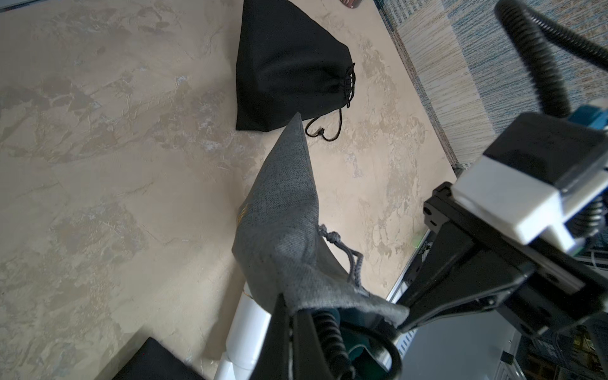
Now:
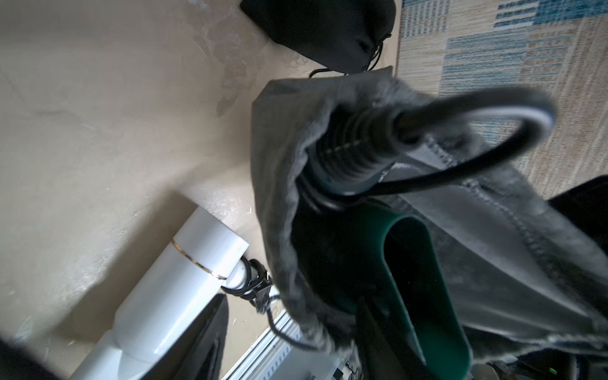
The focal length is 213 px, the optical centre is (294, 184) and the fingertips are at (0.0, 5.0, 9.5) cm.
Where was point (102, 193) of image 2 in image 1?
[200, 272]
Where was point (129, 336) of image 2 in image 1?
[234, 354]
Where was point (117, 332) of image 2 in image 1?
[228, 352]
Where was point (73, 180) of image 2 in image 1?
[187, 269]
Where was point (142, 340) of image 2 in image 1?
[241, 355]
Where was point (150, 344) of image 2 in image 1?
[246, 357]
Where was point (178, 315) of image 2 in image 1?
[256, 337]
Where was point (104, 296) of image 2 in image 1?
[220, 331]
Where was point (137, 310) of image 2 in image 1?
[234, 337]
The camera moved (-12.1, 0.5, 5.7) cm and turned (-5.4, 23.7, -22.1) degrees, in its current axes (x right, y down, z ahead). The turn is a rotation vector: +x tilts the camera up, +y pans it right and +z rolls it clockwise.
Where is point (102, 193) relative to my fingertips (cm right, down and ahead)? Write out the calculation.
Same point in image 1: (200, 272)
Lens distortion: small, but non-square pixels can throw off triangulation
Depth by eye: about 17.4 cm
Right of the camera = (x - centre x) * depth / focal length = (102 - 294) * 17.4 / 213 = -15.7 cm
Down from the camera = (y - centre y) * depth / focal length = (193 - 184) * 17.4 / 213 = 0.7 cm
Offset = (right, down, depth) - fingertips = (-15.7, 0.7, 17.4) - (0.0, 5.0, 9.5) = (-15.7, -4.3, 7.9) cm
Between the fingers? no
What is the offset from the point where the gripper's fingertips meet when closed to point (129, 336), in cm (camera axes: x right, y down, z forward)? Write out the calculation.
Same point in image 1: (234, 354)
Lens distortion: small, but non-square pixels can throw off triangulation
Depth by eye: about 17.0 cm
Right of the camera: about -13.1 cm
Down from the camera: about 11.4 cm
Offset = (right, down, depth) - fingertips = (-13.1, 11.4, 17.0) - (0.0, 5.0, 9.5) = (-13.1, 6.4, 7.5) cm
Between the fingers? no
